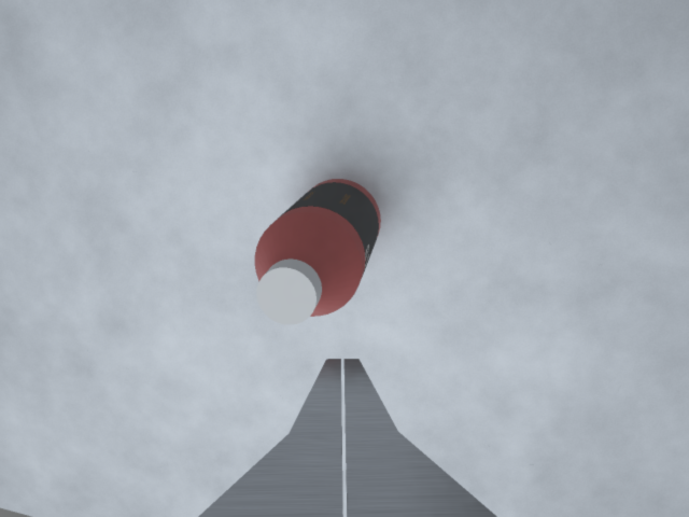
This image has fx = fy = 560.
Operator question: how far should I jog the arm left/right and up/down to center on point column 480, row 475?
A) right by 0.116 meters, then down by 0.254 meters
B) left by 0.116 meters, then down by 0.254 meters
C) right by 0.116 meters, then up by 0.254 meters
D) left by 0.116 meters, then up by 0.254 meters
A
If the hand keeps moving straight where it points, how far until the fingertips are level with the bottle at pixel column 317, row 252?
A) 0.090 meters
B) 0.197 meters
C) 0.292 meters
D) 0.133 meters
D
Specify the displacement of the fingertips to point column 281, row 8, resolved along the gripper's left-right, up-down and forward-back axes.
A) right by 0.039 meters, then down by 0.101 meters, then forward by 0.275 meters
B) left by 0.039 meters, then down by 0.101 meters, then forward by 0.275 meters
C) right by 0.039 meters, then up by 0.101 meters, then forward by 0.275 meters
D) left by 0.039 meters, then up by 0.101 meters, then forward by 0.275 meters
D
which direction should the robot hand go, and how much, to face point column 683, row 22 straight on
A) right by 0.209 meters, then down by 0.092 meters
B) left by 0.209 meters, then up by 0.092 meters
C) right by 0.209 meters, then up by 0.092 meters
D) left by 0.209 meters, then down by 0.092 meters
C
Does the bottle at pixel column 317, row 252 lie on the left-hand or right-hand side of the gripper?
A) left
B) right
A
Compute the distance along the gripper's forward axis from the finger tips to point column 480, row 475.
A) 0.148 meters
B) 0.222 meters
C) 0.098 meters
B
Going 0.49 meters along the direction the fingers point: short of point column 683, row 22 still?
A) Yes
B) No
B
